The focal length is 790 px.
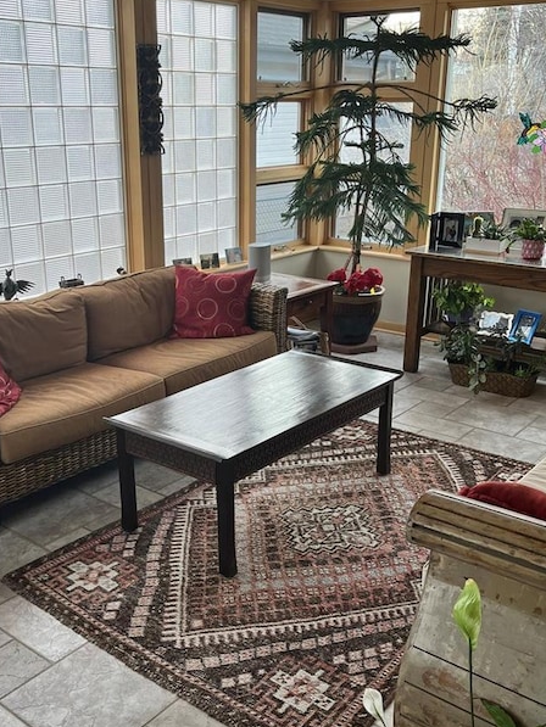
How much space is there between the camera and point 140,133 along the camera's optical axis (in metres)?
4.63

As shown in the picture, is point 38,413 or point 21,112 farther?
point 21,112

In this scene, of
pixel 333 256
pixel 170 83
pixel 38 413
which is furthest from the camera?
pixel 333 256

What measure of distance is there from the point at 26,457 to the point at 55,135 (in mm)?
2057

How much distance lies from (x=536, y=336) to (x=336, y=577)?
2937 millimetres

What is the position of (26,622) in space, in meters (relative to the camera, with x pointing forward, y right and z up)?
(2.57, -0.82, -0.86)

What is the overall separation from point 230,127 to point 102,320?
211 centimetres

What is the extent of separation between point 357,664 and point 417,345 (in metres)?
3.10

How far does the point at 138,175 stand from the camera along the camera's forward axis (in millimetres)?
4700

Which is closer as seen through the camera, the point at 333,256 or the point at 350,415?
the point at 350,415

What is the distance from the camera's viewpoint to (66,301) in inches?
154

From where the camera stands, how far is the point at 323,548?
9.95ft

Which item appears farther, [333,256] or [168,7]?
[333,256]

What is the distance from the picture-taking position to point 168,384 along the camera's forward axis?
3.74 metres

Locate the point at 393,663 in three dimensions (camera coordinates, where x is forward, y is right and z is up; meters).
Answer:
(2.41, 0.37, -0.92)

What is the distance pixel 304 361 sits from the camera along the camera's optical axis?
382 centimetres

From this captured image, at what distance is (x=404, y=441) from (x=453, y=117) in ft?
7.97

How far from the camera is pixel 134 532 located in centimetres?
313

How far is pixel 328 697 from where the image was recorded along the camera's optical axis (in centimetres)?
225

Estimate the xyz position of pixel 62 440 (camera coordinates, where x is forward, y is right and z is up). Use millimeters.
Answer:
(3231, -873, -319)

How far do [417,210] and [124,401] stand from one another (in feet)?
8.24

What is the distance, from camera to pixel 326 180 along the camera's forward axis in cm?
517

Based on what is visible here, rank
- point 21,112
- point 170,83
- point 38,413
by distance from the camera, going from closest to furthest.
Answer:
point 38,413 < point 21,112 < point 170,83
